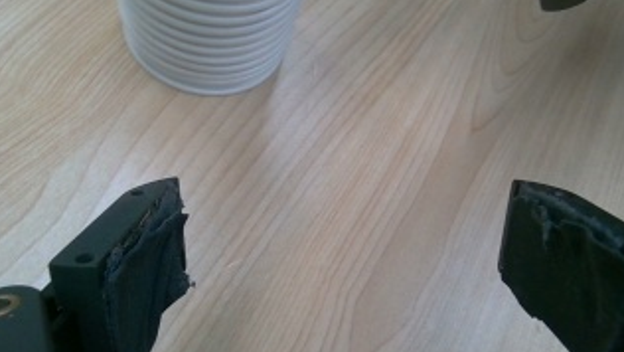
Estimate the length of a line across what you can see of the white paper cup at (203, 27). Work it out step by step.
Physical size ~ 6.7 cm
Edges: (123, 27), (293, 27)
Size in the image = 293 - 123 = 170 px
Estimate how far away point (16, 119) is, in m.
0.161
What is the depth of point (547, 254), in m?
0.079
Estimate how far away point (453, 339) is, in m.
0.171
